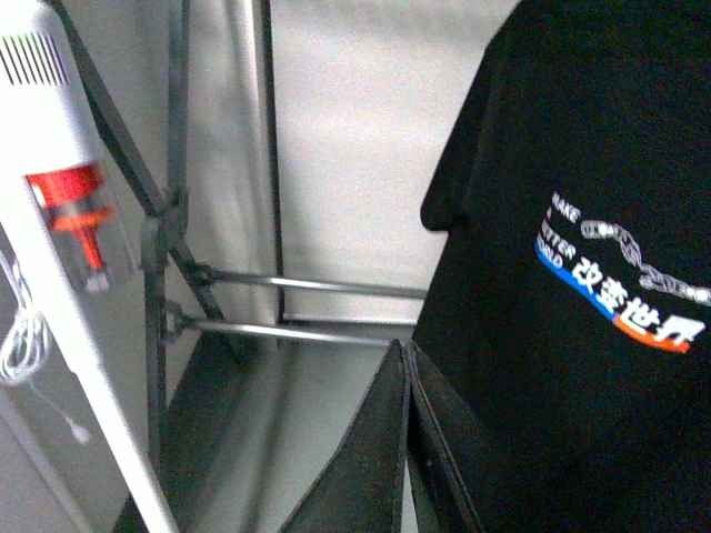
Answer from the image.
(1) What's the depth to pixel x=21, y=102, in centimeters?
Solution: Depth: 43.0cm.
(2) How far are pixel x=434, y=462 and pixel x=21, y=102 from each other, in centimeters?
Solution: I'd say 53.1cm.
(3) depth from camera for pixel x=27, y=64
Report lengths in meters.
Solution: About 0.421m from the camera.
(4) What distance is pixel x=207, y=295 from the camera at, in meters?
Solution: Looks like 1.106m.
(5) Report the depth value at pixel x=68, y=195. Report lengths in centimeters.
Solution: 48.6cm or so.
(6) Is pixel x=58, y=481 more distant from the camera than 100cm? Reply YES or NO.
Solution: NO.
